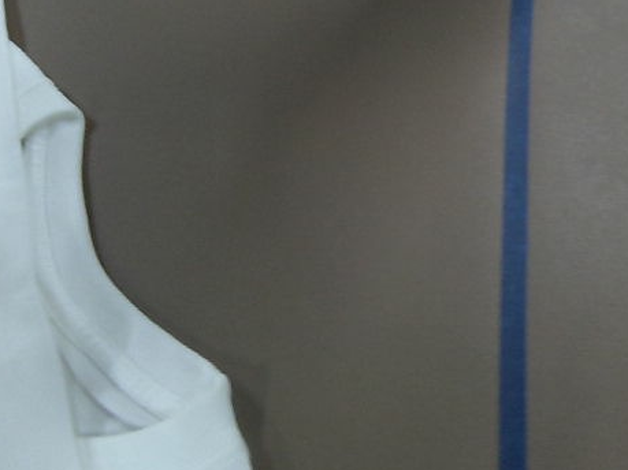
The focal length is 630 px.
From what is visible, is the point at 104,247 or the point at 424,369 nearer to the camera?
the point at 424,369

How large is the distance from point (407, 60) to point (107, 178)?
0.146m

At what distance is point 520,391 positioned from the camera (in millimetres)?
234

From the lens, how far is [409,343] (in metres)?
0.245

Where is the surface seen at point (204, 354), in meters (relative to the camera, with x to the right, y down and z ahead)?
(-0.044, 0.048, 0.255)

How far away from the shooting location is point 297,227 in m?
0.268

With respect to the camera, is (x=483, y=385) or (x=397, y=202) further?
(x=397, y=202)

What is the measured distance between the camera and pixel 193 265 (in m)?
0.269

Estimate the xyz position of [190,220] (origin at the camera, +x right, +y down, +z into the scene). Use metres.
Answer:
(-0.053, -0.006, 0.276)

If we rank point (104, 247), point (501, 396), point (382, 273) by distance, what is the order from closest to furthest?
1. point (501, 396)
2. point (382, 273)
3. point (104, 247)

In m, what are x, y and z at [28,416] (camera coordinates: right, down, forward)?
(-0.106, 0.068, 0.240)

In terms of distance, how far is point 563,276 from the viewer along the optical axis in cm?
24.6

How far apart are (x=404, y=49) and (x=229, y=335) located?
0.496 feet

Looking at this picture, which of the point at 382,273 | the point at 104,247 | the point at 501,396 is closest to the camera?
the point at 501,396

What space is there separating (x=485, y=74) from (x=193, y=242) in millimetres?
149

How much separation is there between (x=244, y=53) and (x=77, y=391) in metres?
0.167

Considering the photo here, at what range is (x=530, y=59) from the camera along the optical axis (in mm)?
281

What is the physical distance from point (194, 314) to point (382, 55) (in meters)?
0.144

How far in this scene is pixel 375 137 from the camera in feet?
0.911

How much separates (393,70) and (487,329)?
0.125 metres

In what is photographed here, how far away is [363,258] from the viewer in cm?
26.0

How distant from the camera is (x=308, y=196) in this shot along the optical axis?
272 millimetres
